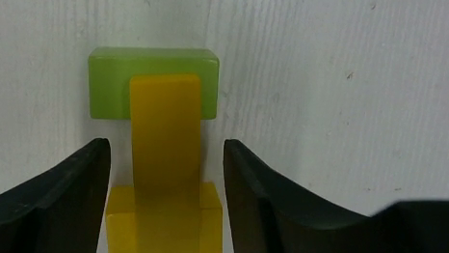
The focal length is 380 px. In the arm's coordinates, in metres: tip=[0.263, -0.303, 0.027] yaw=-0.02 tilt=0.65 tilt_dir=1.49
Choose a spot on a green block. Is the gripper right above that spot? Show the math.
Green block: pixel (114, 66)
Going straight down, the gripper lands at: (162, 167)
Gap right in the picture ~ -0.018 m
Gap up in the picture ~ 0.040 m
Picture right, in the arm's axes = (cos(yaw), sin(yaw)) = (cos(-0.02), sin(-0.02)) = (1.000, -0.020)
Picture up, in the arm's axes = (-sin(yaw), cos(yaw)) = (0.020, 1.000)
Move = gap right * picture right + gap up * picture up = -0.018 * (1.000, -0.020) + 0.040 * (0.020, 1.000) = (-0.017, 0.040) m
New position = tip + move = (0.263, -0.303) + (-0.017, 0.040) = (0.246, -0.263) m
Length of the move = sqrt((-0.017)**2 + 0.040**2) = 0.043 m
Lined up (within 0.02 m)? 0.043 >= 0.02, so no
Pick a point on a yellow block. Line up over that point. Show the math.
Yellow block: pixel (165, 101)
Going straight down, the gripper lands at: (162, 167)
Gap right in the picture ~ 0.001 m
Gap up in the picture ~ 0.026 m
Picture right, in the arm's axes = (cos(yaw), sin(yaw)) = (cos(-0.02), sin(-0.02)) = (1.000, -0.020)
Picture up, in the arm's axes = (-sin(yaw), cos(yaw)) = (0.020, 1.000)
Move = gap right * picture right + gap up * picture up = 0.001 * (1.000, -0.020) + 0.026 * (0.020, 1.000) = (0.002, 0.026) m
New position = tip + move = (0.263, -0.303) + (0.002, 0.026) = (0.265, -0.277) m
Length of the move = sqrt(0.002**2 + 0.026**2) = 0.026 m
Lined up already (within 0.02 m)? 0.026 >= 0.02, so no
